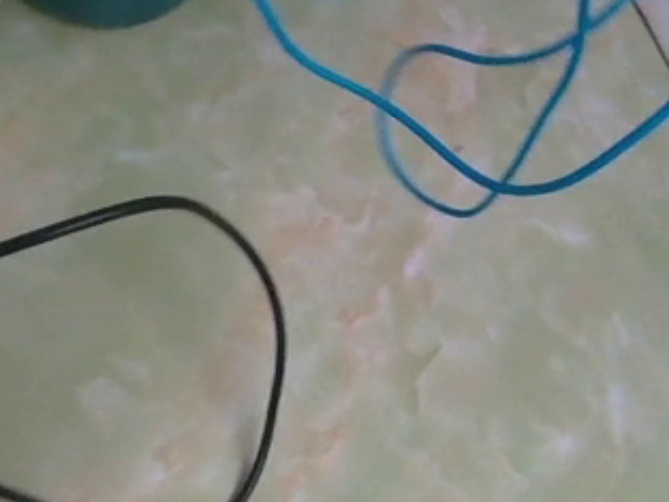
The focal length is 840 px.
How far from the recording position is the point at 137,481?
23.5 cm

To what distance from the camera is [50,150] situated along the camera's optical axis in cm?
27.4

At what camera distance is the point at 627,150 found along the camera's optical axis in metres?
0.384

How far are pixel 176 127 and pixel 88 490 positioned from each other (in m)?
0.133

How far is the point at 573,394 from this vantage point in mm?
310

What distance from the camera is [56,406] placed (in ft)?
0.773

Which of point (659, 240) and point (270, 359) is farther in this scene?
point (659, 240)

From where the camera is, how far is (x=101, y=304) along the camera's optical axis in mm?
256

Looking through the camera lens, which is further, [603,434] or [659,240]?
[659,240]

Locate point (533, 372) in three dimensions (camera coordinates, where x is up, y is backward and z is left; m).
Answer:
(-0.043, -0.308, -0.069)

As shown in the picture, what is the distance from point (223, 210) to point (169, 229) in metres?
0.022

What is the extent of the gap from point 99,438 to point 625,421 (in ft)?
0.616

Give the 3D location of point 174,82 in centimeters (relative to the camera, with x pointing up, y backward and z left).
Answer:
(6.3, -30.8, 6.0)

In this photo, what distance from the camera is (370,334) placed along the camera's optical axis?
0.290m

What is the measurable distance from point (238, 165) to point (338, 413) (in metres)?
0.095

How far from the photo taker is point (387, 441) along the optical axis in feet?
0.895

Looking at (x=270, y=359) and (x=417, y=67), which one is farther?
(x=417, y=67)

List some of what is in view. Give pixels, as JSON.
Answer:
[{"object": "black cable", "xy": [281, 330]}]
